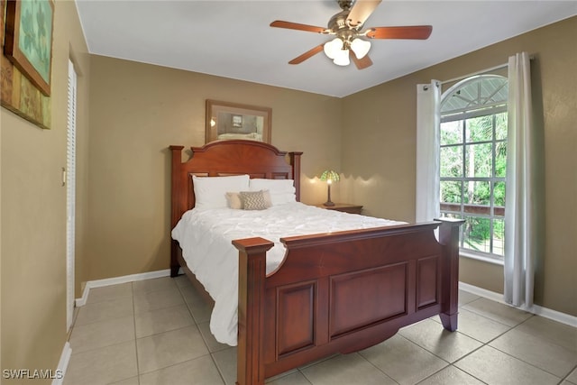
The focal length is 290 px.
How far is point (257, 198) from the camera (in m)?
3.40
